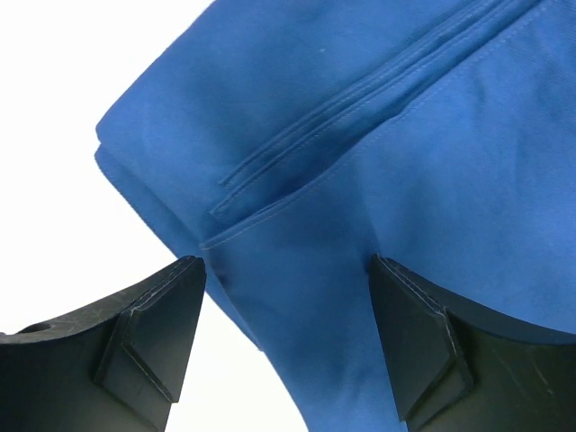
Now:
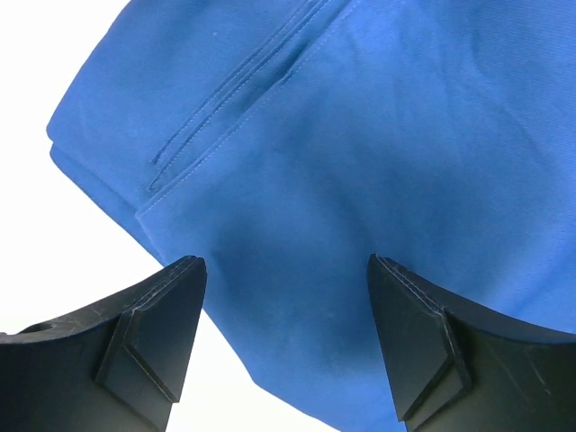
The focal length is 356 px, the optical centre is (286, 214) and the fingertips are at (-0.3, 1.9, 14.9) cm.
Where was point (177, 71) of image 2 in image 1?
[269, 86]
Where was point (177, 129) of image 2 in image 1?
[258, 151]
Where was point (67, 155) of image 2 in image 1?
[119, 162]
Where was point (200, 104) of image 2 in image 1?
[290, 128]
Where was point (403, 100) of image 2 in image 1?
[527, 160]
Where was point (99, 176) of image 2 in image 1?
[154, 192]
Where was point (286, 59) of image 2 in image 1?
[401, 94]
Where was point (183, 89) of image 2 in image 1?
[273, 108]
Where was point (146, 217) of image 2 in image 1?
[210, 251]
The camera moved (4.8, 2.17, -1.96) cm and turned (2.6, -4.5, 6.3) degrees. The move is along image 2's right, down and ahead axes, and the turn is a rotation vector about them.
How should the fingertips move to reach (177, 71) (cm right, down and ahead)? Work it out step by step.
In image 1: (269, 86)
Lens distortion: small
With the camera's turn undone = (269, 86) rotated by (-2.6, 4.5, -6.3) degrees = (284, 105)
Parallax in x = 284 - 177 = 107 px
Pixels from centre = 284 - 286 = -2 px
Depth = (focal length · move right - pixels from centre · move ahead) / parallax = (356 · 4.8 - (-2) · (-1.96)) / 107 = (1708.8 - 3.92) / 107 = 1704.88 / 107 = 15.9 cm
Right of the camera = (x - centre x) · depth / focal length = (177 - 286) · 15.9 / 356 = -4.9 cm
Down from the camera = (y - centre y) · depth / focal length = (71 - 214) · 15.9 / 356 = -6.4 cm
From the fingertips = (right, down, depth) - fingertips = (-4.9, -6.4, 15.9) - (-0.3, 1.9, 14.9) = (-4.6, -8.3, 1.0) cm
Would closing now pinch that exact spot? no
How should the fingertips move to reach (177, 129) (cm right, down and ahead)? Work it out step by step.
In image 1: (258, 151)
Lens distortion: small
With the camera's turn undone = (258, 151) rotated by (-2.6, 4.5, -6.3) degrees = (280, 170)
Parallax in x = 280 - 177 = 103 px
Pixels from centre = 280 - 286 = -6 px
Depth = (focal length · move right - pixels from centre · move ahead) / parallax = (356 · 4.8 - (-6) · (-1.96)) / 103 = (1708.8 - 11.76) / 103 = 1697.04 / 103 = 16.5 cm
Right of the camera = (x - centre x) · depth / focal length = (177 - 286) · 16.5 / 356 = -5.1 cm
Down from the camera = (y - centre y) · depth / focal length = (129 - 214) · 16.5 / 356 = -3.9 cm
From the fingertips = (right, down, depth) - fingertips = (-5.1, -3.9, 16.5) - (-0.3, 1.9, 14.9) = (-4.8, -5.8, 1.6) cm
Would closing now pinch that exact spot? no
